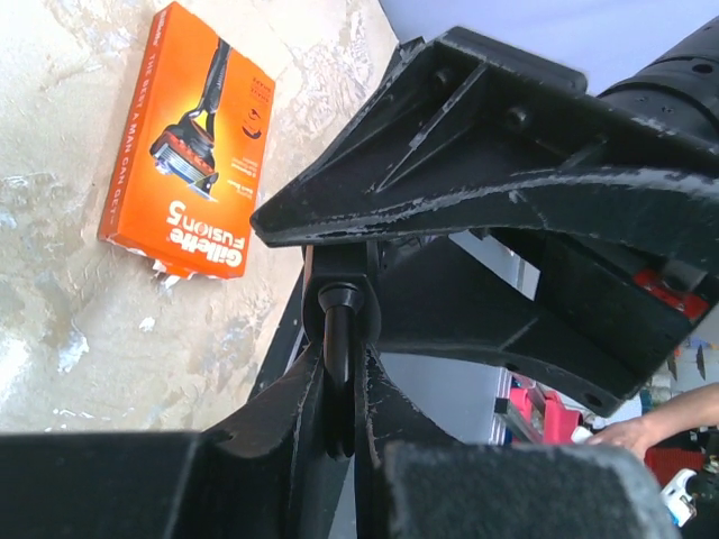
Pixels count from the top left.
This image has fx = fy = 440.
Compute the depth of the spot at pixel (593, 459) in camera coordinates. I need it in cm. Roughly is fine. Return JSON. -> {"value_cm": 3}
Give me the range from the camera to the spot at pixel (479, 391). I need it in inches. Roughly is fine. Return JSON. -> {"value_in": 30}
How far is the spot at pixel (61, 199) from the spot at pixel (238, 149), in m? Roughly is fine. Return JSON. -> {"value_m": 0.13}
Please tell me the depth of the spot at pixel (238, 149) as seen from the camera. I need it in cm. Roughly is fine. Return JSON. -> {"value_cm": 34}
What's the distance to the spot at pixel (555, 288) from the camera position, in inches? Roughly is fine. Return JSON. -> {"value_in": 6}
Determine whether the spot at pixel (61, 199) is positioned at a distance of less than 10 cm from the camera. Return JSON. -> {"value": false}
